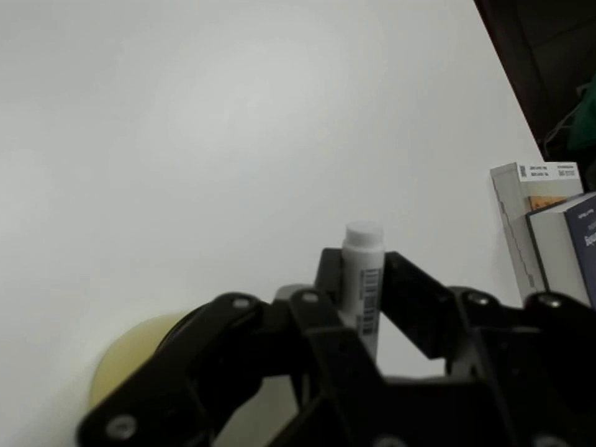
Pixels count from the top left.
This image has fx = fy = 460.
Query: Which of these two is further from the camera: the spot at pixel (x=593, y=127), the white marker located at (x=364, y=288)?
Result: The spot at pixel (x=593, y=127)
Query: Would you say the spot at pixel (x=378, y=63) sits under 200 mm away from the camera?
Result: No
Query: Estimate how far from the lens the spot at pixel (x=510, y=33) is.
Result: Roughly 239.5 cm
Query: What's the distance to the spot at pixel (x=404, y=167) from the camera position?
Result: Roughly 47.8 cm
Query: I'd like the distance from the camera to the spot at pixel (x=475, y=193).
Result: Roughly 56.4 cm
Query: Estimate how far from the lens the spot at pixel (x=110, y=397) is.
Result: Roughly 8.8 cm
